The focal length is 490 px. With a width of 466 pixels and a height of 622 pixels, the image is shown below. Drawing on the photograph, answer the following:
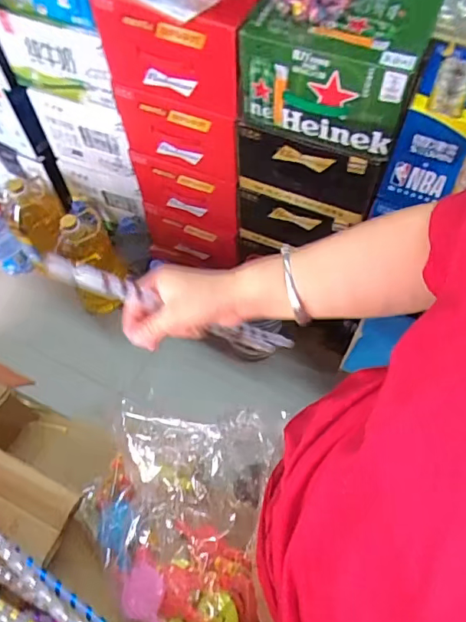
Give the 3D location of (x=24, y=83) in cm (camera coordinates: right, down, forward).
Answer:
(-52.8, -57.3, 124.9)

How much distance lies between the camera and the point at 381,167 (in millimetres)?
868

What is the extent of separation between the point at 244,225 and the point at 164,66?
39.6 centimetres

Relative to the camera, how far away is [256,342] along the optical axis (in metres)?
0.561

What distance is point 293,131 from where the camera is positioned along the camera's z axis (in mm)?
877

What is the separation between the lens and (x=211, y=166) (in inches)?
41.84

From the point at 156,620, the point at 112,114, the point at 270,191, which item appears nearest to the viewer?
the point at 156,620

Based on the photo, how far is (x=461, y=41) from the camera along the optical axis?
840mm

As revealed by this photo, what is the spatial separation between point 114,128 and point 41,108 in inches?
8.91

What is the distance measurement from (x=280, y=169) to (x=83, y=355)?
969mm

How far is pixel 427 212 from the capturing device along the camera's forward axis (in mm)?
418

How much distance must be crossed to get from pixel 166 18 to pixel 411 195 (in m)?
0.525

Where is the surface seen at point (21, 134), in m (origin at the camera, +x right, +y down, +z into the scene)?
(-0.607, -0.506, 1.419)

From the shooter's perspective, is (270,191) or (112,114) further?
(112,114)

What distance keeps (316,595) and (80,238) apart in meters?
1.189

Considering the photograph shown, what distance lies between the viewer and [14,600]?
549mm

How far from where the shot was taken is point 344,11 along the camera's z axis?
765 millimetres

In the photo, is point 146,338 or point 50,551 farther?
point 50,551

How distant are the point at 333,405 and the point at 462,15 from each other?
2.575 ft

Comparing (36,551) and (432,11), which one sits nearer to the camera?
(36,551)

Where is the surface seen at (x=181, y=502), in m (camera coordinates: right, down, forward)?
(-0.050, 0.184, 0.473)

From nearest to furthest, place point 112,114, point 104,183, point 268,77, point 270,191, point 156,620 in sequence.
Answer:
point 156,620, point 268,77, point 270,191, point 112,114, point 104,183

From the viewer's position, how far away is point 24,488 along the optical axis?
621 millimetres
